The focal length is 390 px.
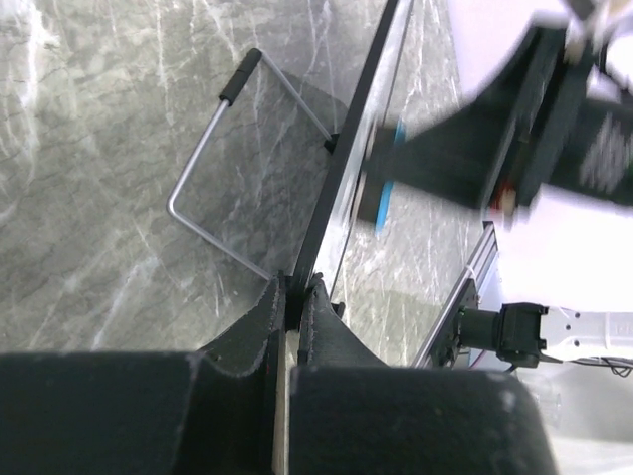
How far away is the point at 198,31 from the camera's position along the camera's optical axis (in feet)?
0.869

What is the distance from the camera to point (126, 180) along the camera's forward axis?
8.92 inches

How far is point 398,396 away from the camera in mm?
32

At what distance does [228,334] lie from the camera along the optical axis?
91mm

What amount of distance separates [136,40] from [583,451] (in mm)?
1321

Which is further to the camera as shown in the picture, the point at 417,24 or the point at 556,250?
the point at 556,250

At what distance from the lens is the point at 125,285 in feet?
0.742

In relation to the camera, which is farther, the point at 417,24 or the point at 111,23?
the point at 417,24

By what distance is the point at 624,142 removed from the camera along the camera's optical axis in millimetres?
190

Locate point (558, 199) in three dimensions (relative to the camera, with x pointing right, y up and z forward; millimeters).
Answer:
(458, 72, 740)

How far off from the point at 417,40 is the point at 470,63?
8.00 inches

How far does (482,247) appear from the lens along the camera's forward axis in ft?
2.548

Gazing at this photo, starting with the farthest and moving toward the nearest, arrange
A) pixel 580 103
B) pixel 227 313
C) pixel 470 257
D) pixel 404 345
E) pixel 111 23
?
pixel 470 257 > pixel 404 345 > pixel 227 313 > pixel 111 23 > pixel 580 103

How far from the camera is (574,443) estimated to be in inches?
40.57

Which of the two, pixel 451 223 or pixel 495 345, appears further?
pixel 451 223

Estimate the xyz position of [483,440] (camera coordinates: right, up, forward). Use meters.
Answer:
(0.013, -0.016, 0.030)

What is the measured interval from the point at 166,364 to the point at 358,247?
391mm

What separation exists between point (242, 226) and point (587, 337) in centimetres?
45.4

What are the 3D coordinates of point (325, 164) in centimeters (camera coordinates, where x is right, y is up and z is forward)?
(0.8, 7.0, 37.5)

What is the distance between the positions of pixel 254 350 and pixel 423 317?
20.09 inches

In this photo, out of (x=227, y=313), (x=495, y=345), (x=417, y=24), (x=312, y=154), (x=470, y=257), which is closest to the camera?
(x=227, y=313)

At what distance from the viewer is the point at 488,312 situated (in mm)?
617

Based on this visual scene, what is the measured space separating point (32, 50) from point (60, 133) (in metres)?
0.040
